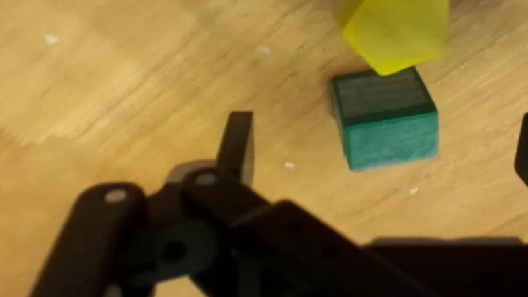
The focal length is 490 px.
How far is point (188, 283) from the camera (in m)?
0.32
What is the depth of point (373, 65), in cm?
18.0
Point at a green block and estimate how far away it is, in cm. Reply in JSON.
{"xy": [385, 108], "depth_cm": 20.7}
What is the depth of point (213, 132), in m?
0.24
